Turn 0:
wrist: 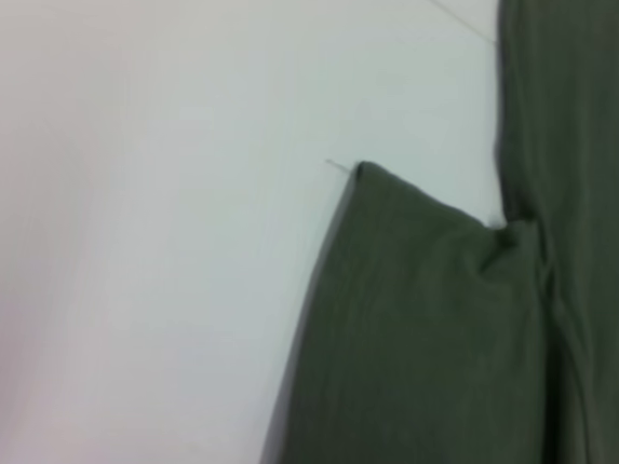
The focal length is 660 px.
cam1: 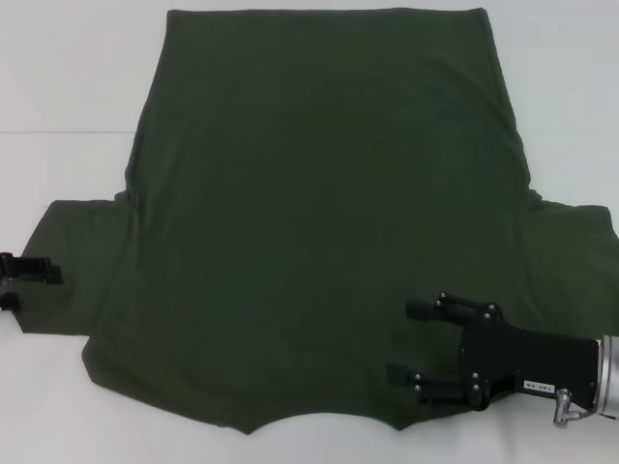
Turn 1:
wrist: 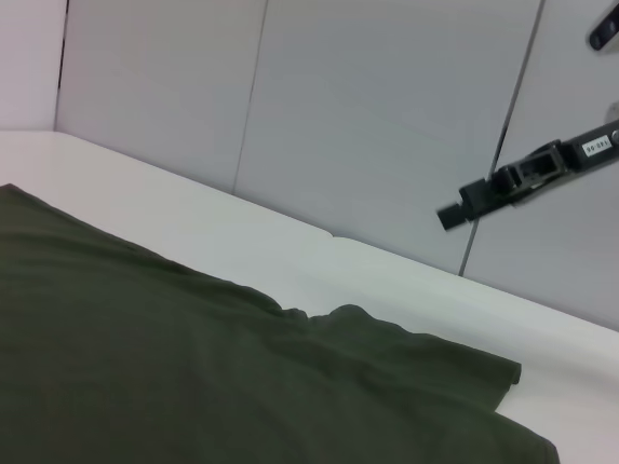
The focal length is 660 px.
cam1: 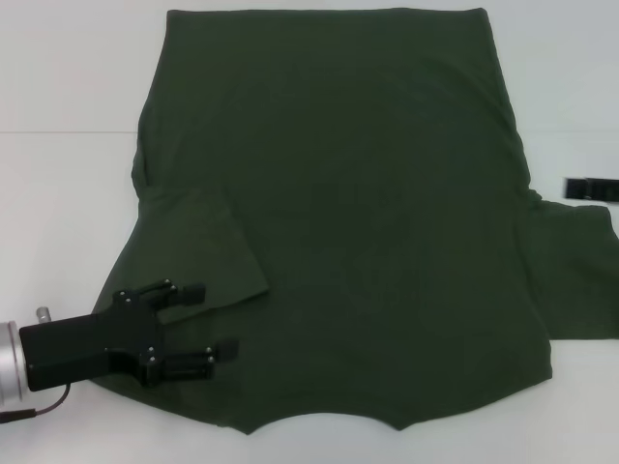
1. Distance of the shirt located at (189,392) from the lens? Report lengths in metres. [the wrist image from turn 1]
0.453
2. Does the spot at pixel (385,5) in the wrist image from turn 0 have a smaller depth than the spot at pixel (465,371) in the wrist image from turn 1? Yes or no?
yes
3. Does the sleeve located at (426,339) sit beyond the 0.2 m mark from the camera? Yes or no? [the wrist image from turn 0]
yes
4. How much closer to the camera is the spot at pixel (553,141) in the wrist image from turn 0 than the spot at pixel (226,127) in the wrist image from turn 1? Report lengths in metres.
0.649
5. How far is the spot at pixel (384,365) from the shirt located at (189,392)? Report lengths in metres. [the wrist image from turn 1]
0.178
